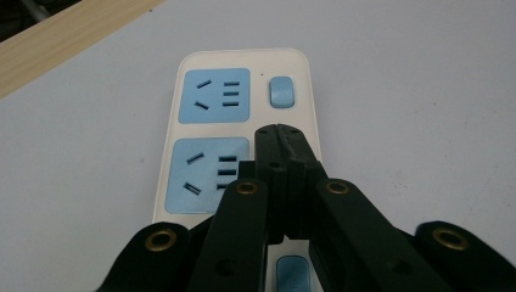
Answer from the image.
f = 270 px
depth reading for the blue switch near (281,86) = 13.1 centimeters
measured depth of the power strip = 13.2 centimeters
the power strip near (242,91) / the blue switch near (281,86) distance = 1.9 centimeters
object width the blue switch near (281,86) = 1.1 centimeters
